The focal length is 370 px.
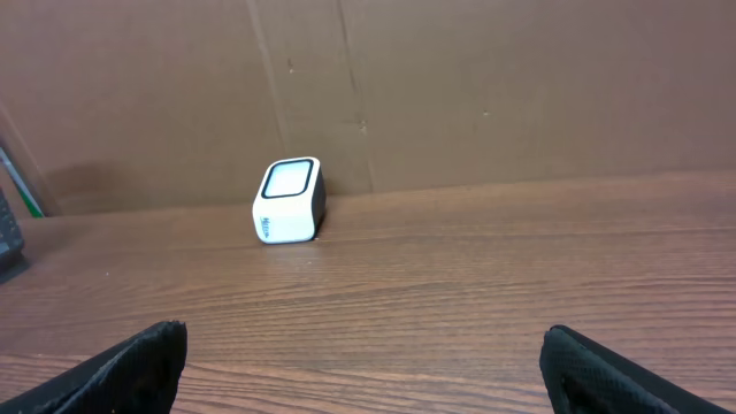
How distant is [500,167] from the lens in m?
0.586

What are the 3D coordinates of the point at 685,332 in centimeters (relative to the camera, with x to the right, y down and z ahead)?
(25.2, 10.0, 29.0)

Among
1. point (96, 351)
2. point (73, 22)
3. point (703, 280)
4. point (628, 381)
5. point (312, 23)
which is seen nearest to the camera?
point (628, 381)

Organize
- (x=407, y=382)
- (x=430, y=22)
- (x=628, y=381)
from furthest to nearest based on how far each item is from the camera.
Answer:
(x=430, y=22) → (x=407, y=382) → (x=628, y=381)

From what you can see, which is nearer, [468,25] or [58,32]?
[468,25]

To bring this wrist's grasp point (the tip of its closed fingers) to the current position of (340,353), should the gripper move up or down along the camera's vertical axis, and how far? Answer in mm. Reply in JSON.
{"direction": "down", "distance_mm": 98}

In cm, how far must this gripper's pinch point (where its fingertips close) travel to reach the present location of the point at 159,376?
4.8

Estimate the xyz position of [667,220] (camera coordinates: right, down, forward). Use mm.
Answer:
(348, 17, 425)

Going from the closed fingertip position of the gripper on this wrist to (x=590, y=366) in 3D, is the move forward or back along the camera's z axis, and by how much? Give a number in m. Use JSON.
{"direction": "back", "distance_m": 0.020}

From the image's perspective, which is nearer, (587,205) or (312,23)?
(587,205)

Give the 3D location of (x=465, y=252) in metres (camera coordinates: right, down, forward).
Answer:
(0.118, 0.055, 0.440)

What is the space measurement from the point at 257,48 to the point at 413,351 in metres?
0.511

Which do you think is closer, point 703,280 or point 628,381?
point 628,381

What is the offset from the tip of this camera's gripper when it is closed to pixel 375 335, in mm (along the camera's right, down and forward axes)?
(10, 86, 251)

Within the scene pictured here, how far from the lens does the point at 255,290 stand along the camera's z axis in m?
0.446

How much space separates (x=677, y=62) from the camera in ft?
1.558

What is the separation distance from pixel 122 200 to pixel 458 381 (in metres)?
0.813

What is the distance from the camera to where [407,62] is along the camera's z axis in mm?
550

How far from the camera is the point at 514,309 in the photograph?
0.344 metres

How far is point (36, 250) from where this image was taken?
2.258 feet

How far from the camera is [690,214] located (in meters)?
0.429

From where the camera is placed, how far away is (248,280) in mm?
470

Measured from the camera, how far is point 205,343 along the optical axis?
378mm

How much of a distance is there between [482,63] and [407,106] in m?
0.122

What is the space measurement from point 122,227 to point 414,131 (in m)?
0.582

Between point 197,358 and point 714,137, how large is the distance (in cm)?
69.6

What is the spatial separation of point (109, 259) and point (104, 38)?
0.388m
